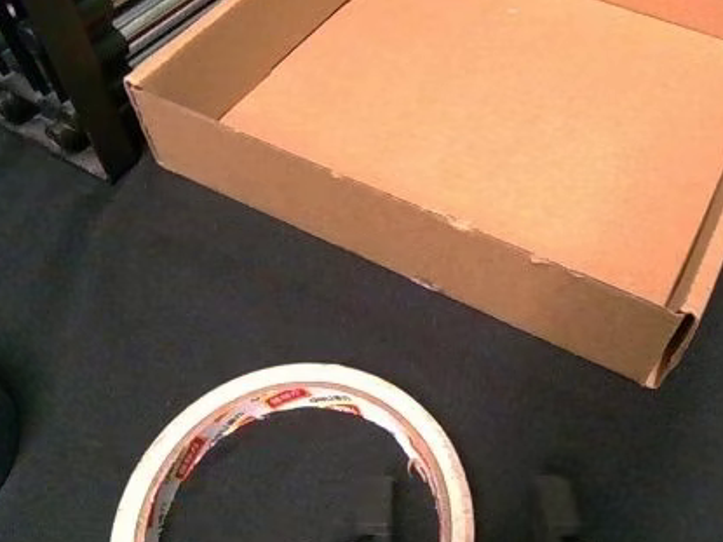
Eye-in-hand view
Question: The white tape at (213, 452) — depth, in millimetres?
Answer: 199 mm

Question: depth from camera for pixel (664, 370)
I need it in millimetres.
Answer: 190 mm

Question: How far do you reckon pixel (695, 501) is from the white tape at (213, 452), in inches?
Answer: 5.3 in

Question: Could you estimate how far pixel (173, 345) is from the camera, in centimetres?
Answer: 22.2 cm

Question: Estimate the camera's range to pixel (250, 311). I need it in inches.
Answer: 9.0 in

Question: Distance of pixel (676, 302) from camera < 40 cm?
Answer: yes

